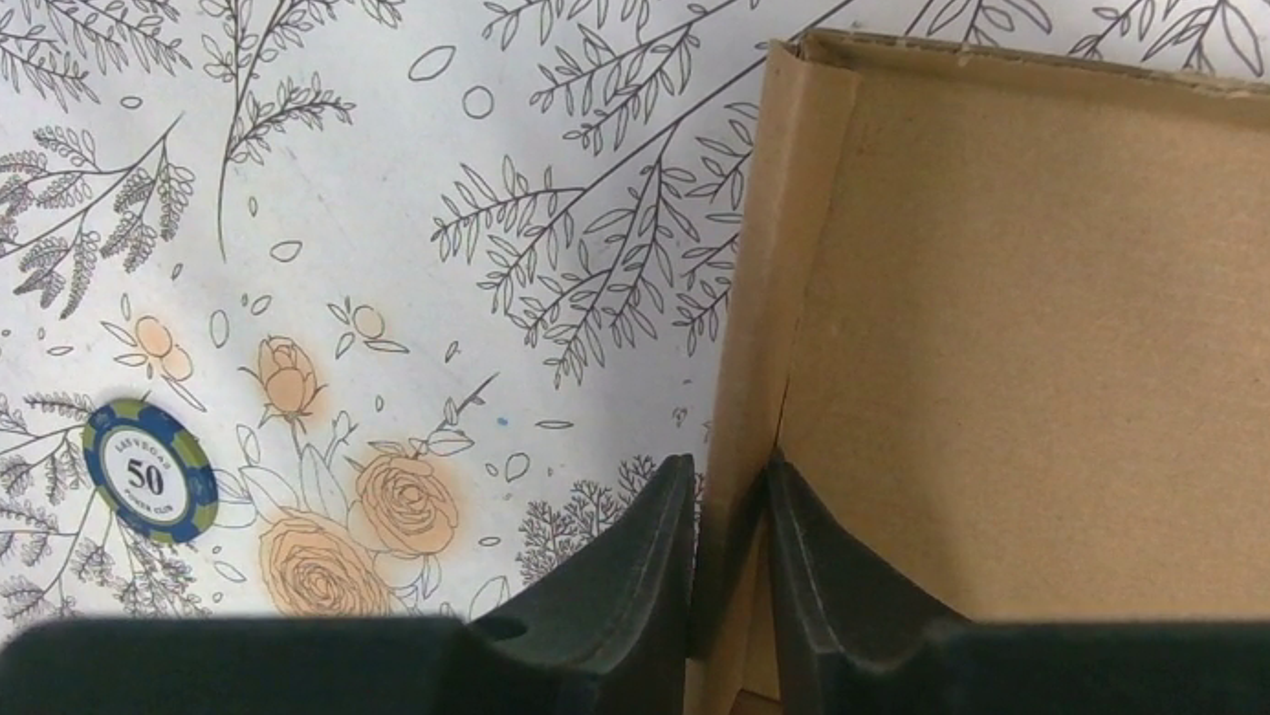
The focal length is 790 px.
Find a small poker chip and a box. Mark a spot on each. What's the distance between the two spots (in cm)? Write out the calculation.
Small poker chip: at (153, 477), depth ≈ 19.9 cm
Box: at (1124, 343), depth ≈ 12.5 cm
Gap in the image plane ≈ 21.5 cm
Depth gap = 19.9 - 12.5 = 7.4 cm
Distance = √(gap in the image plane² + depth gap²) = √(21.5² + 7.4²) = 22.7 cm
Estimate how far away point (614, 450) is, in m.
0.162
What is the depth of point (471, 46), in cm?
14.1
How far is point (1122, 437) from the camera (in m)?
0.130
